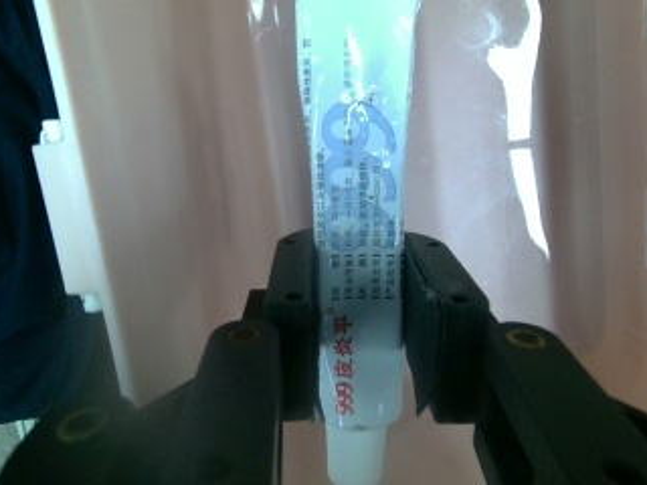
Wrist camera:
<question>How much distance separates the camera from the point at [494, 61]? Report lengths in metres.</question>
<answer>0.183 m</answer>
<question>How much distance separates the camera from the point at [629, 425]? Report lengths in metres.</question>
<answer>0.055 m</answer>
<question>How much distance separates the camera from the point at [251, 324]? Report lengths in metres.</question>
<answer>0.076 m</answer>
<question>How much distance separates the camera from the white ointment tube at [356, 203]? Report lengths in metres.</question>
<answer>0.092 m</answer>
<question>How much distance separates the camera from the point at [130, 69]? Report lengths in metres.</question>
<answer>0.102 m</answer>
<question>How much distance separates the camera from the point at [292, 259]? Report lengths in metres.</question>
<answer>0.093 m</answer>
